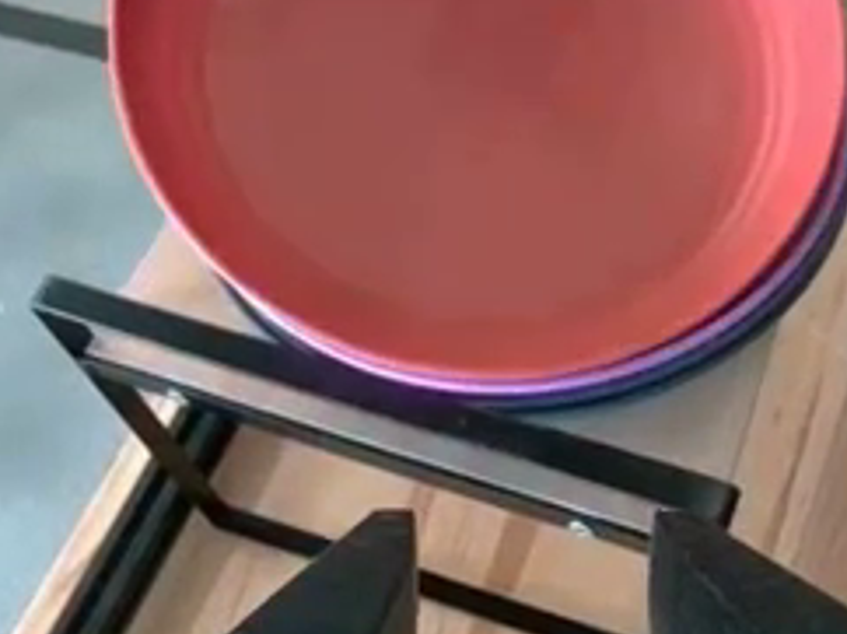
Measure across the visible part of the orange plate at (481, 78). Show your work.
Actual size ≈ 20.2 cm
Edge pixels: (113, 54), (841, 54)
Size in pixels = 841 - 113 = 728 px
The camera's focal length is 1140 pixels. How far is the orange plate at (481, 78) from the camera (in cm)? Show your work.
Distance = focal length * actual size / size in pixels = 1140 * 20.2 / 728 = 31.6 cm
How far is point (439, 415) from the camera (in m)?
0.288
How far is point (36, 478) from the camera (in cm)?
149.9
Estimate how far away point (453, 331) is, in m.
0.307
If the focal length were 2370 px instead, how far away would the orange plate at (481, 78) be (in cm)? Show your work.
Distance = focal length * actual size / size in pixels = 2370 * 20.2 / 728 = 65.8 cm
